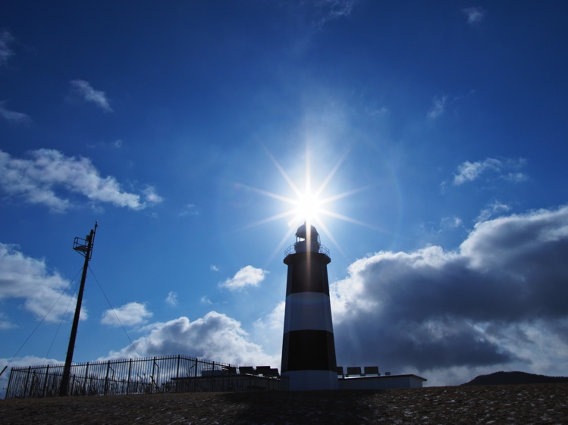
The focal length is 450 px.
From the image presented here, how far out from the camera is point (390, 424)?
43.3ft

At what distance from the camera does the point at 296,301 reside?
32.5 meters

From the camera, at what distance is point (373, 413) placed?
48.1 feet

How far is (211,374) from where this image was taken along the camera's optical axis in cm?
3003

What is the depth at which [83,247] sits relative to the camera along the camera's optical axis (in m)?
32.8

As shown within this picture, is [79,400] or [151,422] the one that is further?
[79,400]

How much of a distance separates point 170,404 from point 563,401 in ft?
47.0

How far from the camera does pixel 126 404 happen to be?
64.3 feet

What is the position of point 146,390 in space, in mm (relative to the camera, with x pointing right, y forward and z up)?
(-7558, 25734, -9959)

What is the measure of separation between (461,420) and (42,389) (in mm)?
25969

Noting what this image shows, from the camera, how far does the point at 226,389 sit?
28.9 metres

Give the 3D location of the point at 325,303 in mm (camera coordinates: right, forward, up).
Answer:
(3062, 32845, -6689)

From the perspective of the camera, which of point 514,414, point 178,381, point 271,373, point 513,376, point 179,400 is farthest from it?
point 513,376

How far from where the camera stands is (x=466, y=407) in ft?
47.2

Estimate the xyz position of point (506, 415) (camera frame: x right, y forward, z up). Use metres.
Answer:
(6.52, 13.07, -5.98)

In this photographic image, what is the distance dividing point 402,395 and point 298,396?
13.8ft

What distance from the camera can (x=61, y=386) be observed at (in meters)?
27.5

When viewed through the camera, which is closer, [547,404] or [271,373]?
[547,404]

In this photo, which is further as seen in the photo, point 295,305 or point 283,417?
point 295,305

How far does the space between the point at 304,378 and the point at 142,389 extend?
10.3m

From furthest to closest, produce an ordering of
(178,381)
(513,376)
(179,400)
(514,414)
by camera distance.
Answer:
(513,376) → (178,381) → (179,400) → (514,414)

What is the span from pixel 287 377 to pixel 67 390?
43.7 feet

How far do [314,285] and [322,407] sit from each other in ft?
55.6
